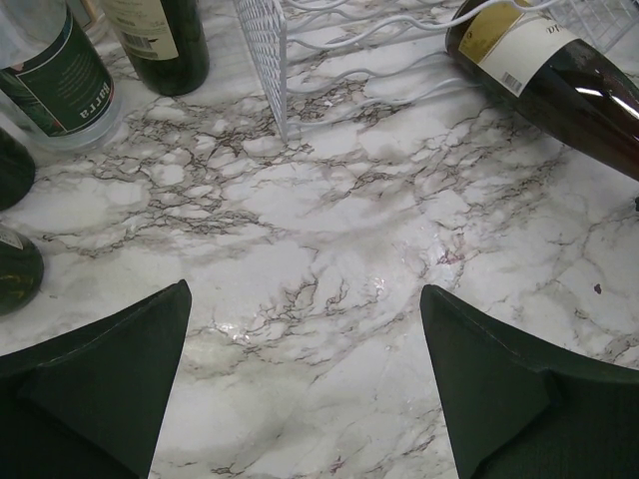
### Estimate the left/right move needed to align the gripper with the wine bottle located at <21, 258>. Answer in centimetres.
22.5 to the left

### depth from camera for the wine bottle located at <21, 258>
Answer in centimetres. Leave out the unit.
29.7

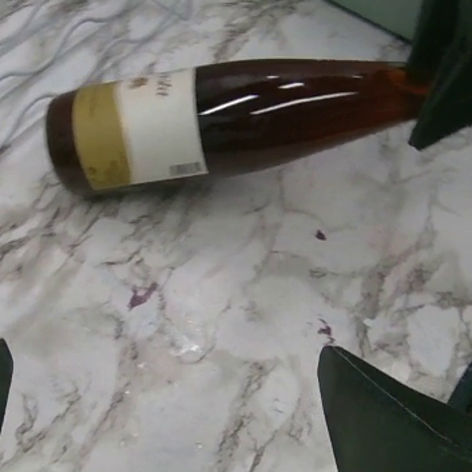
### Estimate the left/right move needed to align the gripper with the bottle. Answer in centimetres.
2.7 to the right

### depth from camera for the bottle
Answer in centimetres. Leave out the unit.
32.1

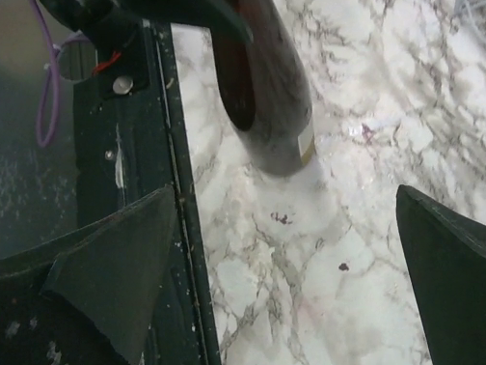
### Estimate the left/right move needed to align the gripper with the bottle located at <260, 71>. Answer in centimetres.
1.7 to the left

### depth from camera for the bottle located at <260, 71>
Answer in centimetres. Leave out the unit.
23.0

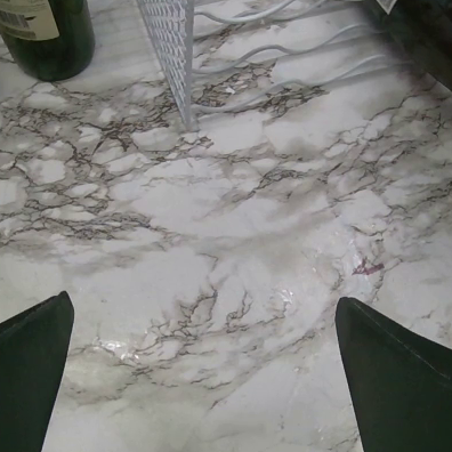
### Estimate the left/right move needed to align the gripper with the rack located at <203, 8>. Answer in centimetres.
1.3 to the left

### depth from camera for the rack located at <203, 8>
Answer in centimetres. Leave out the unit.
43.1

